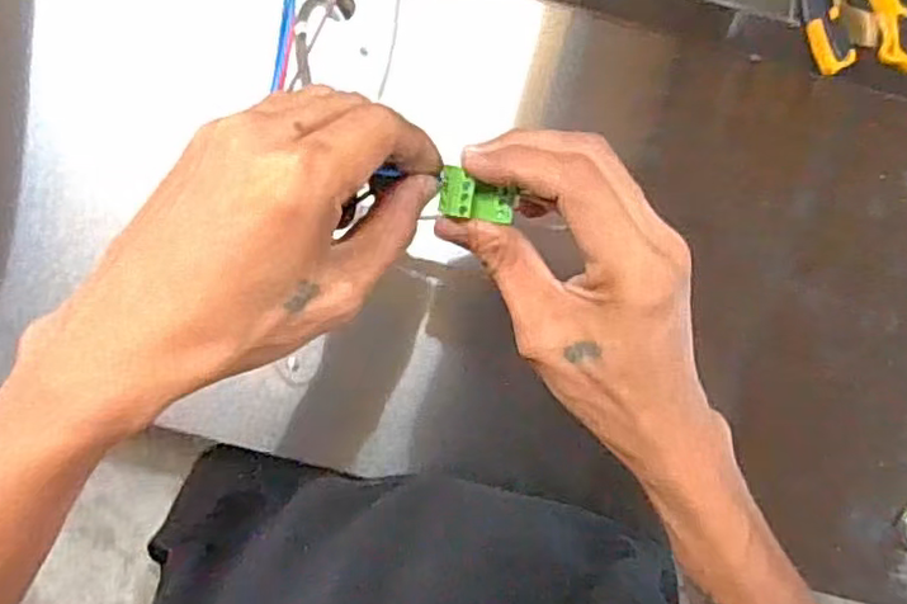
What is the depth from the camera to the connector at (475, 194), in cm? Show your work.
Opposite edges: (437, 197), (517, 197)
Physical span across the view ≈ 3.3 cm
Apparent span = 517 − 437 = 80 px
Focal length ≈ 810 px
Depth = focal length × physical span / apparent span = 810 × 3.3 / 80 = 33.4 cm
